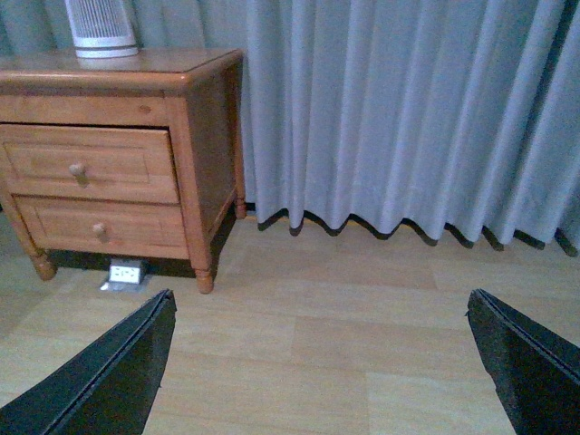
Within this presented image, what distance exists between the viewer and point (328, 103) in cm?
90.3

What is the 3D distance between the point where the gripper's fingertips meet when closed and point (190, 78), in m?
0.598

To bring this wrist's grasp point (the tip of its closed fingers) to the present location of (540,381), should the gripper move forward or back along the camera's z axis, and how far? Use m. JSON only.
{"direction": "back", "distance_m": 0.025}

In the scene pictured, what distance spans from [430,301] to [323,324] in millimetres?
275

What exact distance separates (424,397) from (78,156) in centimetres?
78.7

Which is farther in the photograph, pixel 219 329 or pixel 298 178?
pixel 298 178

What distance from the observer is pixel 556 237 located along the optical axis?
1105 millimetres

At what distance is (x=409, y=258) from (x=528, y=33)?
1.942 ft

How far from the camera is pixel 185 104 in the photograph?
24.69 inches

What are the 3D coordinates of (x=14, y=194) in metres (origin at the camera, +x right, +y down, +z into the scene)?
(-0.570, -0.057, 0.739)

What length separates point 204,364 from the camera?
713mm

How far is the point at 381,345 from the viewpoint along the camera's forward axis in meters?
0.759

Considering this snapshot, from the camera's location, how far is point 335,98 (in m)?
0.894

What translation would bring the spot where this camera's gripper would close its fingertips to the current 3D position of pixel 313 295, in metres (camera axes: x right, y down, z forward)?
(0.048, 0.160, 0.790)

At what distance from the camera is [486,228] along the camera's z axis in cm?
112.4

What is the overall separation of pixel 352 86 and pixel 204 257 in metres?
0.515

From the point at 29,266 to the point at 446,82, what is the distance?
1.164 m

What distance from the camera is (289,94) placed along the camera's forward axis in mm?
902

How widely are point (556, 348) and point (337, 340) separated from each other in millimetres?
733

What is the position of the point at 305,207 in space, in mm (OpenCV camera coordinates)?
(45, -41, 1060)

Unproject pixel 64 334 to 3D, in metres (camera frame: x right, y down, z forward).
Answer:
(-0.484, 0.243, 0.767)

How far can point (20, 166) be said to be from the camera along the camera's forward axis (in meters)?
0.700

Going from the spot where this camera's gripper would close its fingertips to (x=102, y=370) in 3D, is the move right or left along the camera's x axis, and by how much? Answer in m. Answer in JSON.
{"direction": "left", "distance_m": 0.044}
